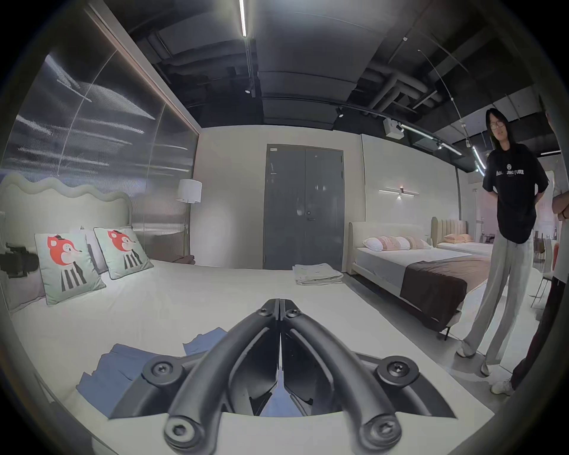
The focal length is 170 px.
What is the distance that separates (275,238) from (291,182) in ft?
3.358

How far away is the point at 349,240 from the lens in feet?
9.527

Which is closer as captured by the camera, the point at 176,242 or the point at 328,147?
the point at 176,242

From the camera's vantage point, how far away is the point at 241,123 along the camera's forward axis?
282.8 centimetres

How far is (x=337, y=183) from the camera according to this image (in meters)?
2.949

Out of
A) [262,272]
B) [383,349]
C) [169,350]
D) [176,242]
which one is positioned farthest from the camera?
[176,242]

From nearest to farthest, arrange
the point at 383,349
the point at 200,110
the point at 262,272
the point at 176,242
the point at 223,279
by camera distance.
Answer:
1. the point at 383,349
2. the point at 223,279
3. the point at 262,272
4. the point at 176,242
5. the point at 200,110

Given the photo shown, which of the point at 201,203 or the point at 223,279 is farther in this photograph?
the point at 201,203

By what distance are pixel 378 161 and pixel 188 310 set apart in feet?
12.324

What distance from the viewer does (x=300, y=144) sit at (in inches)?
114.01

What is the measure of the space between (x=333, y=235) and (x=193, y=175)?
2843 mm

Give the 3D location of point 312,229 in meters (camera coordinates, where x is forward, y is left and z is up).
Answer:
(2.946, -0.500, -0.024)

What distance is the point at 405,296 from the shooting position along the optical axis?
4.369ft

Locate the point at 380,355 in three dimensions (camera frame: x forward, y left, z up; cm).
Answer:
(35.2, -28.5, -38.0)

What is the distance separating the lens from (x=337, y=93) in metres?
1.852

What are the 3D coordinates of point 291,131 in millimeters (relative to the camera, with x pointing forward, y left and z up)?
(2879, -127, 1840)

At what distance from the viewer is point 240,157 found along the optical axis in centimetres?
284.2

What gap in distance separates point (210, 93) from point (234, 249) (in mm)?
3495

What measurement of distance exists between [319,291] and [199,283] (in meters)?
0.700

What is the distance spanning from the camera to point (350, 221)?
2.974 metres

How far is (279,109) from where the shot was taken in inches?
93.77

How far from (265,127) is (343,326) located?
3319mm

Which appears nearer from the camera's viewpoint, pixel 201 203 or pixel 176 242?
pixel 176 242
